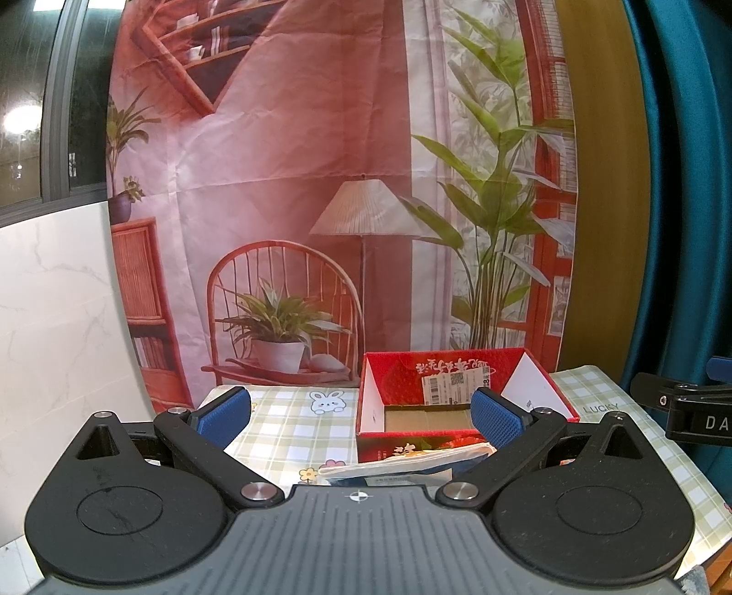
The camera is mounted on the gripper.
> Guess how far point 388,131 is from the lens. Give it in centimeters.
64.9 centimetres
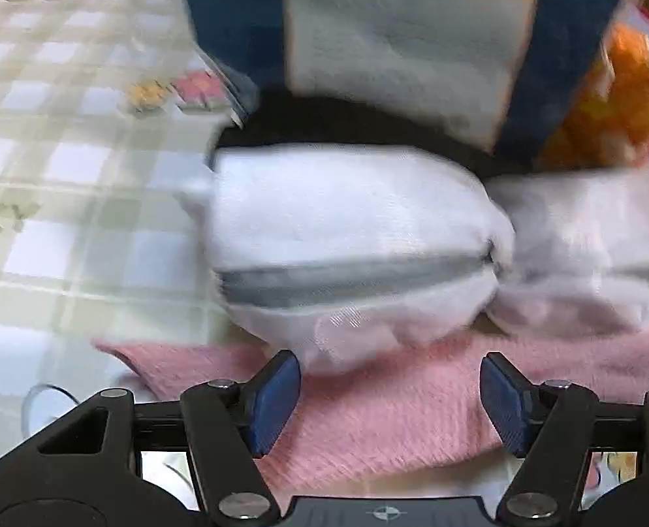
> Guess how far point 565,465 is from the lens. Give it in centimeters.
6.5 centimetres
